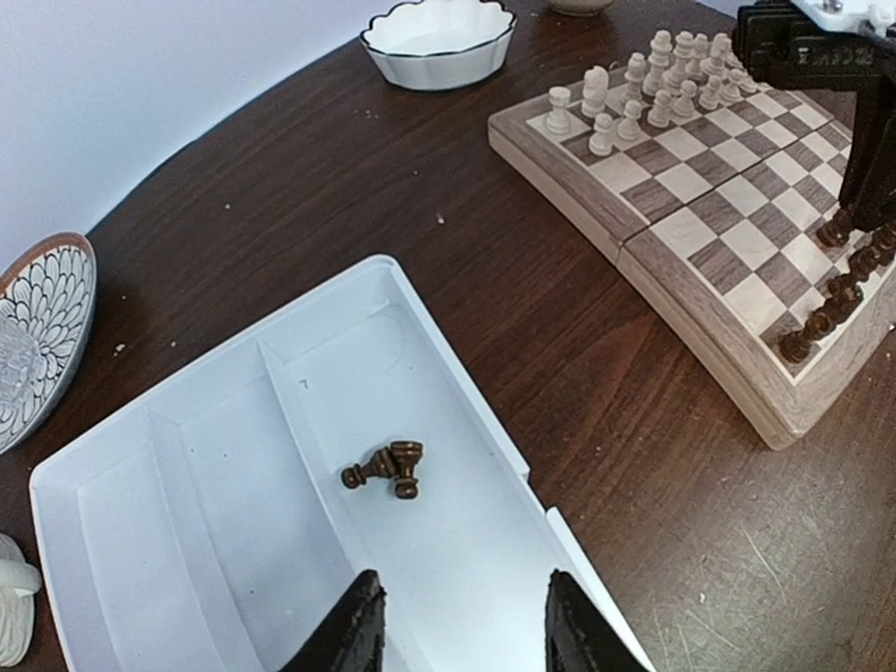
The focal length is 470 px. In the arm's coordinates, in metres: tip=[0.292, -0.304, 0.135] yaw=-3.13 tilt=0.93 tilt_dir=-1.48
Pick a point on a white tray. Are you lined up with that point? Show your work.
White tray: at (203, 532)
Where the gripper would land if it went straight down: (490, 589)
Gap right in the picture ≈ -0.155 m
Gap up in the picture ≈ 0.018 m
Picture right, in the arm's axes = (cos(yaw), sin(yaw)) = (cos(-3.13), sin(-3.13)) = (-1.000, -0.012)
Picture up, in the arm's axes = (-sin(yaw), cos(yaw)) = (0.012, -1.000)
Move = gap right · picture right + gap up · picture up = -0.155 · (-1.000, -0.012) + 0.018 · (0.012, -1.000) = (0.155, -0.016) m
Goal = tip + move = (0.292, -0.304) + (0.155, -0.016) = (0.447, -0.320) m
Length of the move = √(0.155² + (-0.016)²) = 0.156 m
Lined up (within 0.02 m)? 0.156 ≥ 0.02, so no
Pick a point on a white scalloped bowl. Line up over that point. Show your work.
White scalloped bowl: at (409, 56)
Where the gripper would land if it went straight down: (490, 589)
Gap right in the picture ≈ -0.053 m
Gap up in the picture ≈ 0.366 m
Picture right, in the arm's axes = (cos(yaw), sin(yaw)) = (cos(-3.13), sin(-3.13)) = (-1.000, -0.012)
Picture up, in the arm's axes = (-sin(yaw), cos(yaw)) = (0.012, -1.000)
Move = gap right · picture right + gap up · picture up = -0.053 · (-1.000, -0.012) + 0.366 · (0.012, -1.000) = (0.057, -0.365) m
Goal = tip + move = (0.292, -0.304) + (0.057, -0.365) = (0.349, -0.669) m
Length of the move = √(0.057² + (-0.365)²) = 0.369 m
Lined up already (within 0.02 m)? 0.369 ≥ 0.02, so no
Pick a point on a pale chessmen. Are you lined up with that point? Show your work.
Pale chessmen: at (661, 48)
Where the gripper would land if it went straight down: (490, 589)
Gap right in the picture ≈ 0.138 m
Gap up in the picture ≈ 0.326 m
Picture right, in the arm's axes = (cos(yaw), sin(yaw)) = (cos(-3.13), sin(-3.13)) = (-1.000, -0.012)
Picture up, in the arm's axes = (-sin(yaw), cos(yaw)) = (0.012, -1.000)
Move = gap right · picture right + gap up · picture up = 0.138 · (-1.000, -0.012) + 0.326 · (0.012, -1.000) = (-0.134, -0.328) m
Goal = tip + move = (0.292, -0.304) + (-0.134, -0.328) = (0.158, -0.632) m
Length of the move = √((-0.134)² + (-0.328)²) = 0.354 m
Lined up (within 0.02 m)? 0.354 ≥ 0.02, so no
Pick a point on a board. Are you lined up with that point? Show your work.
Board: at (707, 209)
Where the gripper would land if it went straight down: (490, 589)
Gap right in the picture ≈ 0.140 m
Gap up in the picture ≈ 0.201 m
Picture right, in the arm's axes = (cos(yaw), sin(yaw)) = (cos(-3.13), sin(-3.13)) = (-1.000, -0.012)
Picture up, in the arm's axes = (-sin(yaw), cos(yaw)) = (0.012, -1.000)
Move = gap right · picture right + gap up · picture up = 0.140 · (-1.000, -0.012) + 0.201 · (0.012, -1.000) = (-0.138, -0.203) m
Goal = tip + move = (0.292, -0.304) + (-0.138, -0.203) = (0.154, -0.507) m
Length of the move = √((-0.138)² + (-0.203)²) = 0.245 m
Lined up (within 0.02 m)? 0.245 ≥ 0.02, so no
